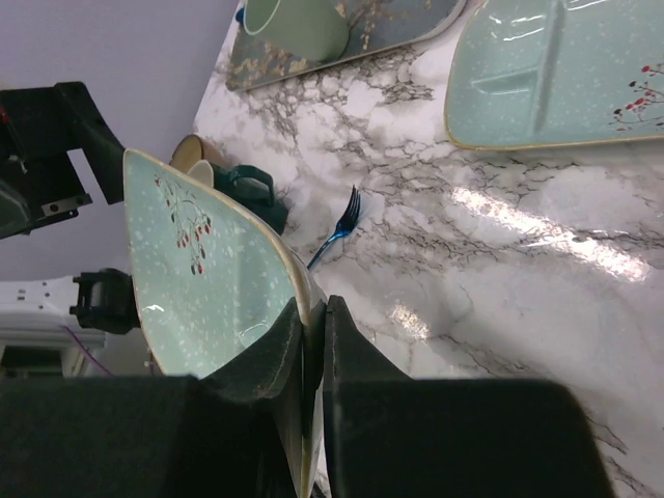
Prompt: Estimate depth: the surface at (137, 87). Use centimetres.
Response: 75.5 centimetres

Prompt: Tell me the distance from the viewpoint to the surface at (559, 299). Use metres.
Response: 0.272 metres

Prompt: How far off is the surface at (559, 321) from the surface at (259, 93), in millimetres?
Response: 530 millimetres

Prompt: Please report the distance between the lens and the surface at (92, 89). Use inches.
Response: 28.2 inches

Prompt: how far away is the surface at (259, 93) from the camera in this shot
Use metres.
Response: 0.626 metres

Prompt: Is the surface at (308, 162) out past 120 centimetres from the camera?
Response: nope

